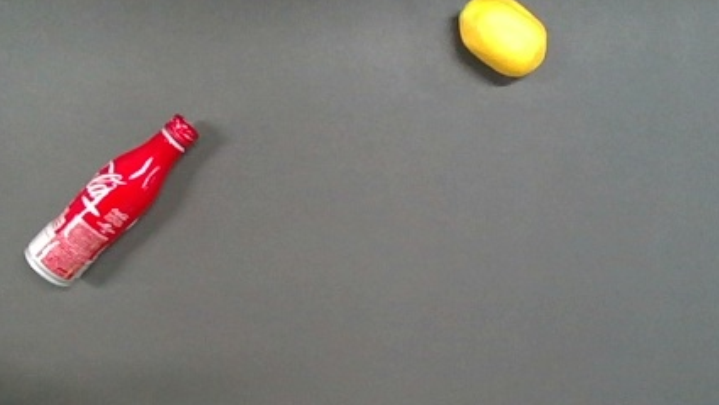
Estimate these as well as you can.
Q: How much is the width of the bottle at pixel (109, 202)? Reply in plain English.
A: The bottle at pixel (109, 202): about 5.2 cm.
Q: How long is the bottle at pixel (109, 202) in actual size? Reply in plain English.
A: 18.9 cm.
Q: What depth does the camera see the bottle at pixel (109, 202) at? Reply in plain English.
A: About 56.5 cm from the camera.
